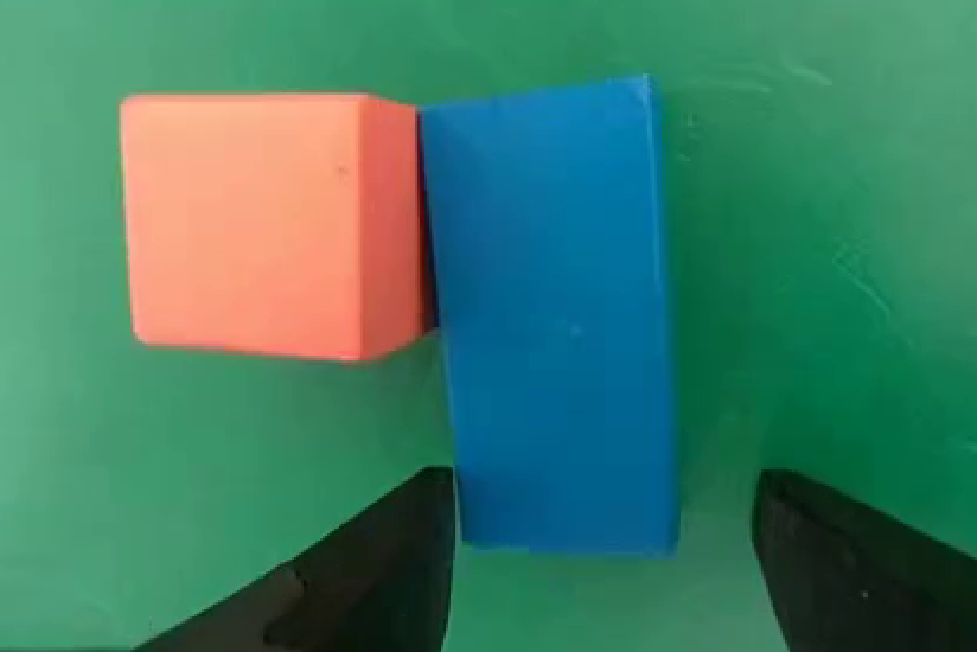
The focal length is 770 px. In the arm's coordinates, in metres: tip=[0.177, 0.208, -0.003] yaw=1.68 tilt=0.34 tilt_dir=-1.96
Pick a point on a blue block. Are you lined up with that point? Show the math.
Blue block: at (553, 316)
Spot straight below the gripper: (605, 495)
Error right in the picture ≈ -0.004 m
Error up in the picture ≈ 0.028 m
Picture right, in the arm's axes = (cos(yaw), sin(yaw)) = (cos(1.68), sin(1.68)) = (-0.109, 0.994)
Picture up, in the arm's axes = (-sin(yaw), cos(yaw)) = (-0.994, -0.109)
Move = error right × picture right + error up × picture up = -0.004 × (-0.109, 0.994) + 0.028 × (-0.994, -0.109) = (-0.027, -0.007) m
Goal = tip + move = (0.177, 0.208) + (-0.027, -0.007) = (0.150, 0.201) m
Distance to move = √((-0.027)² + (-0.007)²) = 0.028 m
Lined up (within 0.02 m)? 0.028 ≥ 0.02, so no
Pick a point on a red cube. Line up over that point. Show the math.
Red cube: at (271, 226)
Spot straight below the gripper: (605, 495)
Error right in the picture ≈ -0.033 m
Error up in the picture ≈ 0.039 m
Picture right, in the arm's axes = (cos(yaw), sin(yaw)) = (cos(1.68), sin(1.68)) = (-0.109, 0.994)
Picture up, in the arm's axes = (-sin(yaw), cos(yaw)) = (-0.994, -0.109)
Move = error right × picture right + error up × picture up = -0.033 × (-0.109, 0.994) + 0.039 × (-0.994, -0.109) = (-0.035, -0.037) m
Goal = tip + move = (0.177, 0.208) + (-0.035, -0.037) = (0.142, 0.171) m
Distance to move = √((-0.035)² + (-0.037)²) = 0.051 m
Lined up to begin with (within 0.02 m)? 0.051 ≥ 0.02, so no
